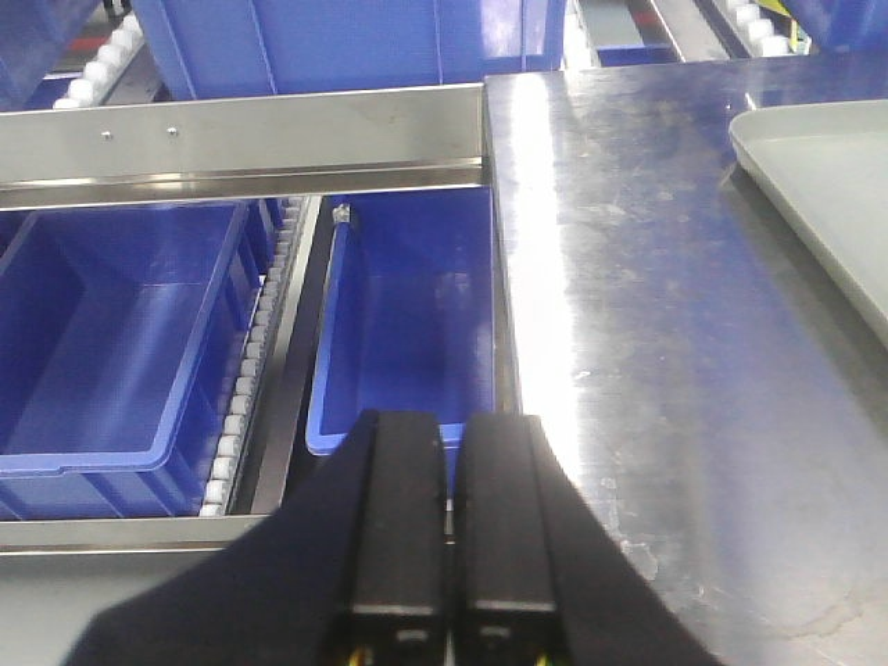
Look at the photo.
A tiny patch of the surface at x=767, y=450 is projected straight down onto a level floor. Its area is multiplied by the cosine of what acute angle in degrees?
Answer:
0 deg
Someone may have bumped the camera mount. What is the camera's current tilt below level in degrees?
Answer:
40 deg
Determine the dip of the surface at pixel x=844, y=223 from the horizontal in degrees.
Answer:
1 deg
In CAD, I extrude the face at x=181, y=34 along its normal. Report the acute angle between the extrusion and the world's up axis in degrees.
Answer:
78 deg
